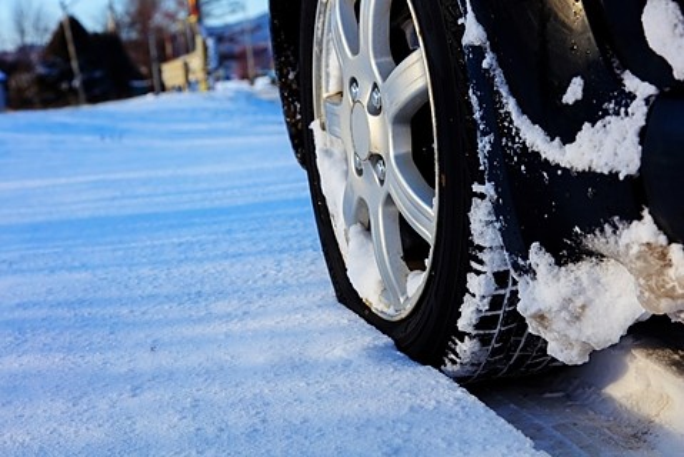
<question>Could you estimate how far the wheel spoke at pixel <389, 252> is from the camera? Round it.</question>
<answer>1.8m</answer>
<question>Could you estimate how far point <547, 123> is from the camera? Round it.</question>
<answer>1.3m</answer>
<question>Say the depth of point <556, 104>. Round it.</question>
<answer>1.3m</answer>
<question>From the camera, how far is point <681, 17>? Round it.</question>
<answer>1.2m</answer>
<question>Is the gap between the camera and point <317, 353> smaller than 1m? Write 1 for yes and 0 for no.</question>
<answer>0</answer>
